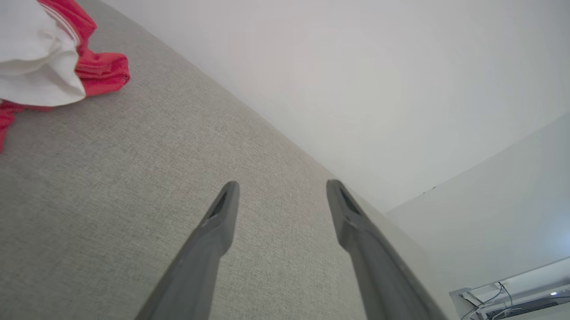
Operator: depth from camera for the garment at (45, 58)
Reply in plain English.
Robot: Maybe 4.7 inches.
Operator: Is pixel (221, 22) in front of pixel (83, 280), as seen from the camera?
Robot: no
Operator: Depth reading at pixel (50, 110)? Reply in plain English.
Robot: Depth: 6.9 inches.
